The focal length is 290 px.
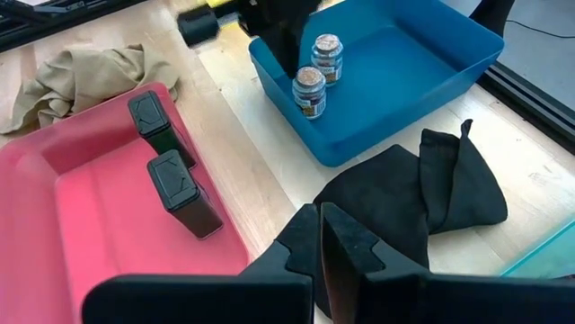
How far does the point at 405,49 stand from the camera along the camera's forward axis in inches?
16.87

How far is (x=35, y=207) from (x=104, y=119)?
116 mm

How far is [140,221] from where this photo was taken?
31.9cm

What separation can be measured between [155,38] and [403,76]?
40.4 cm

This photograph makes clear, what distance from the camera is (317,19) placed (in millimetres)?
386

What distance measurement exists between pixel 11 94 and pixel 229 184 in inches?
15.54

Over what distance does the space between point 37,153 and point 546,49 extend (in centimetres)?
213.1

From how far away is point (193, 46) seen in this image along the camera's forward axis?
10.17 inches

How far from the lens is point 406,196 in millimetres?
260

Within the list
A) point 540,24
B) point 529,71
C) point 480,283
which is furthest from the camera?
point 540,24

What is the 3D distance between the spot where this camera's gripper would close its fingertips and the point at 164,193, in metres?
0.17

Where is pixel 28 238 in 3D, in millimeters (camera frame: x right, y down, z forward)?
(-249, 71, 275)

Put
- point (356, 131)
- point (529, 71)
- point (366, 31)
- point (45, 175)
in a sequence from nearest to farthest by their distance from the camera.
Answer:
point (356, 131) → point (45, 175) → point (366, 31) → point (529, 71)

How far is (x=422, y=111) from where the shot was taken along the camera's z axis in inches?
13.27

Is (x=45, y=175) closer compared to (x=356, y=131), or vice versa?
(x=356, y=131)

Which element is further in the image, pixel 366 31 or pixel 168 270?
pixel 366 31

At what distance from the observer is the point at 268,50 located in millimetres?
380

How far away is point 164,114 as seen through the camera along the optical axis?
288mm

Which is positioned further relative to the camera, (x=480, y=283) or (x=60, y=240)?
(x=60, y=240)

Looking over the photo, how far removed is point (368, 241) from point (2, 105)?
1.908 ft

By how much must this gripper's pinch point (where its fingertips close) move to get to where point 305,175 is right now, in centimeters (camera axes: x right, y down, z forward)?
(0.9, -0.4, 22.5)

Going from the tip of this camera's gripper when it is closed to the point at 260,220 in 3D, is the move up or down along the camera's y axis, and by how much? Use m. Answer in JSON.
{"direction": "down", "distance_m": 0.042}

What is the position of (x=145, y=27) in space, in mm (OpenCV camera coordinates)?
(-249, -238, 504)

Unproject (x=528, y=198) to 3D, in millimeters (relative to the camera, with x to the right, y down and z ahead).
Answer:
(252, 36, 301)

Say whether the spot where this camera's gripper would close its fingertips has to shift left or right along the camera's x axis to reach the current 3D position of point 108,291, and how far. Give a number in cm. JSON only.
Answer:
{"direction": "left", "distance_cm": 3.2}

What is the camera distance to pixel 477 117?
35.8cm

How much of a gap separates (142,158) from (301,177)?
0.657 feet
